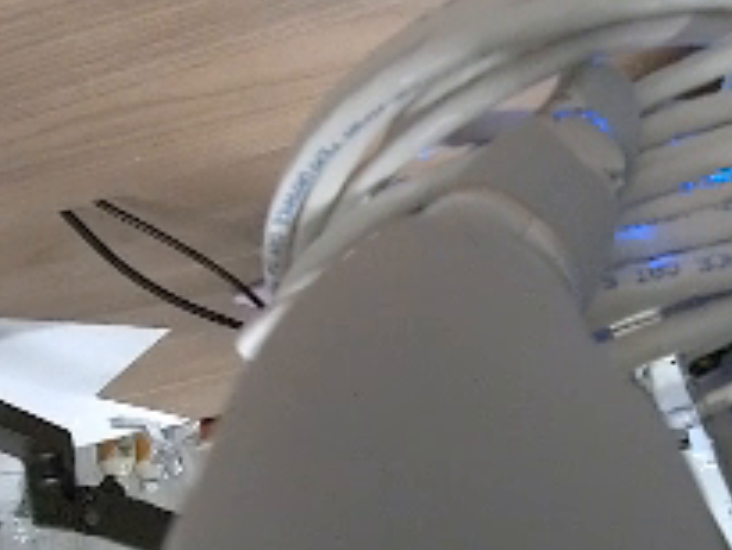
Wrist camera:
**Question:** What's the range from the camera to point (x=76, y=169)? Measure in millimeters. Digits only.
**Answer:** 545

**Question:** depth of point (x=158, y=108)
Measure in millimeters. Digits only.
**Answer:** 497

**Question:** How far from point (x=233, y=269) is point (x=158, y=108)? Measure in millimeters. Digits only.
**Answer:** 263

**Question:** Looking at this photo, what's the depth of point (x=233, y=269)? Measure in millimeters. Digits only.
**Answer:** 747

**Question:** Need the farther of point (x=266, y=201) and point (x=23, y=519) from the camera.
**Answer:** point (x=23, y=519)

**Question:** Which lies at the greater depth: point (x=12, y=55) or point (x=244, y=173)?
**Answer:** point (x=244, y=173)

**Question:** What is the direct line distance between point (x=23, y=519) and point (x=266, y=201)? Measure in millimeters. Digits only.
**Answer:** 991

